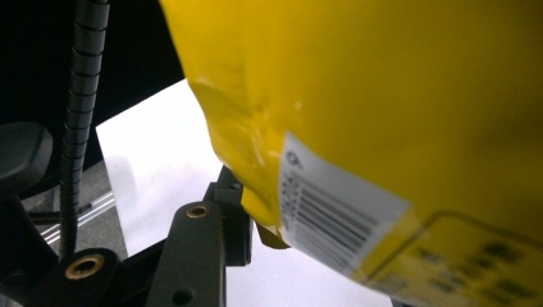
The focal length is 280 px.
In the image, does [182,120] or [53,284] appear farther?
[182,120]

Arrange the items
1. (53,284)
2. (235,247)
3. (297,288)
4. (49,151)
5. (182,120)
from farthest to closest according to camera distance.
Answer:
(182,120), (49,151), (297,288), (235,247), (53,284)

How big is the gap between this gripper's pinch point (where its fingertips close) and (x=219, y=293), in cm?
6.2

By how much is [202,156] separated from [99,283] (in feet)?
0.78

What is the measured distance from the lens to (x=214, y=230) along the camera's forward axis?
7.9 centimetres

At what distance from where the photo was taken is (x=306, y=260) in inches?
7.94

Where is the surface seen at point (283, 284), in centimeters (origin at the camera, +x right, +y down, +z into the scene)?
(0.9, 9.2, 19.5)

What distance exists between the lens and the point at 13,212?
0.25m

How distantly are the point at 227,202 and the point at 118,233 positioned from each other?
115.4 cm

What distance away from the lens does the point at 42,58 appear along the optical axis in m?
0.67

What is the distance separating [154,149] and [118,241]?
905 millimetres

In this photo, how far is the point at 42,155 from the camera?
0.730ft

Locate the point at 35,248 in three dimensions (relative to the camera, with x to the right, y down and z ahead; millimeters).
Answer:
(-241, 98, 282)

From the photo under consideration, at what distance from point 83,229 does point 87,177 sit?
0.940 feet

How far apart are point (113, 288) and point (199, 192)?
20.3 cm

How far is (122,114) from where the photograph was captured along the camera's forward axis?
0.38 m

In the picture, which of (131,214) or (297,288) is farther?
(131,214)

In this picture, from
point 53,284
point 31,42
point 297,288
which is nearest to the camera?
point 53,284

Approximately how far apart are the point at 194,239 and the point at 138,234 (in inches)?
8.16

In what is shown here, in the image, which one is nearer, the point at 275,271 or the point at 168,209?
the point at 275,271

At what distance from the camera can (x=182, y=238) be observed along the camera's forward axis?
7.4 cm

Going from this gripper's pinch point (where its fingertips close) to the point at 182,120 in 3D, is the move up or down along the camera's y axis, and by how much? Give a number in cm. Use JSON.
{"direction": "up", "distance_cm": 4.6}

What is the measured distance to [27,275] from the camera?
0.932 feet

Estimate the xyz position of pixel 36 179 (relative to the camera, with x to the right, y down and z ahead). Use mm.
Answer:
(-181, 21, 214)

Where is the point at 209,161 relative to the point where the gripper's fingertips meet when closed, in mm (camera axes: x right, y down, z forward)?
(-72, 2, 176)

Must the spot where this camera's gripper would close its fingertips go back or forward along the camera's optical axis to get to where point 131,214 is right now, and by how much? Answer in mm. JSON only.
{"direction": "forward", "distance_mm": 154}

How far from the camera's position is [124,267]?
2.87 inches
